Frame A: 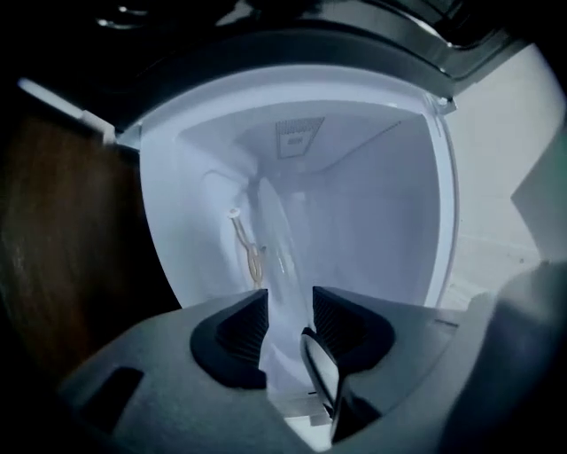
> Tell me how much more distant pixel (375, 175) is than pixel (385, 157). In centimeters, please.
2.8 centimetres
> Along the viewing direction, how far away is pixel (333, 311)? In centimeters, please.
6.5 centimetres
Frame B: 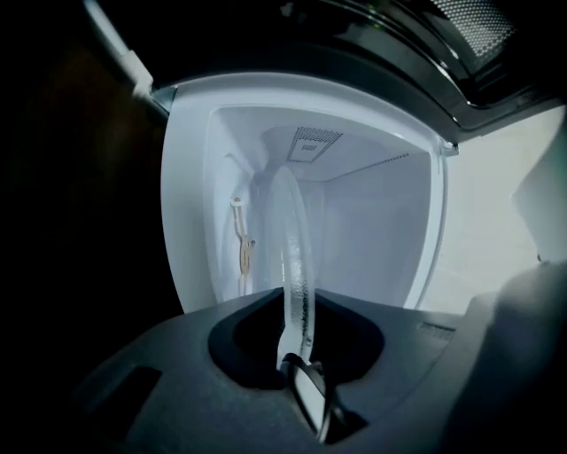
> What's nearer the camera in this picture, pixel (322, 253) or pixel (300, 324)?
pixel (300, 324)
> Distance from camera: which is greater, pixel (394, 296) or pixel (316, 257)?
pixel (316, 257)
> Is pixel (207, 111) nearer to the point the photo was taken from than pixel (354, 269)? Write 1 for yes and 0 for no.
1
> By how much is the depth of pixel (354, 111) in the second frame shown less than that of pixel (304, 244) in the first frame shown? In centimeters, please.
23.7 centimetres
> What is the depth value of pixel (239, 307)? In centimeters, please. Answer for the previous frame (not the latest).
6.4 centimetres
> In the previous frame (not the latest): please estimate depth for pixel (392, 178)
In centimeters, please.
12.0 centimetres
